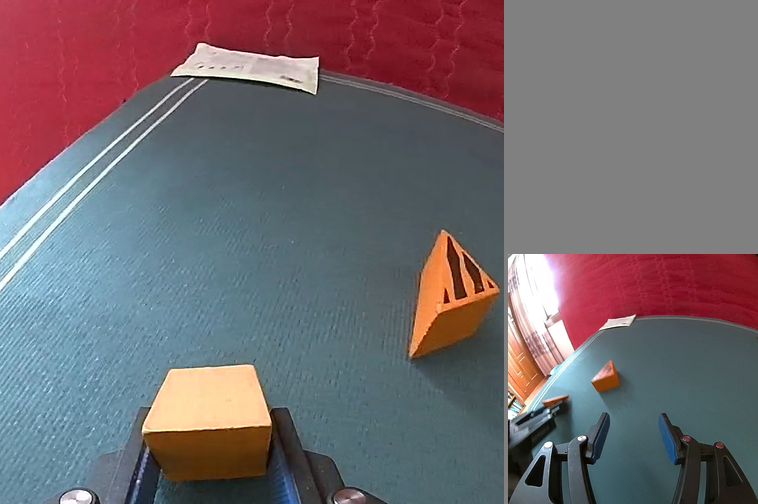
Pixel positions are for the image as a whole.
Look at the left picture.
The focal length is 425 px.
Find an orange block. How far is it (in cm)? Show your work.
Pixel: (207, 421)
Opposite edges: (141, 427), (271, 420)
Size in the image = √((271 - 141)² + (427 - 420)²) = 130 px
True size ≈ 3.2 cm
Distance from the camera = focal length × true size / size in the image = 425 × 3.2 / 130 = 10.5 cm
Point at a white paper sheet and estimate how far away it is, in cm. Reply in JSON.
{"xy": [250, 65], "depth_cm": 38.7}
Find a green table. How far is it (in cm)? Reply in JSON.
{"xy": [215, 211], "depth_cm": 22.1}
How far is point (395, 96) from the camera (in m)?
0.38
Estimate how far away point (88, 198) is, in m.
0.23
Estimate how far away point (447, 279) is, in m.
0.15
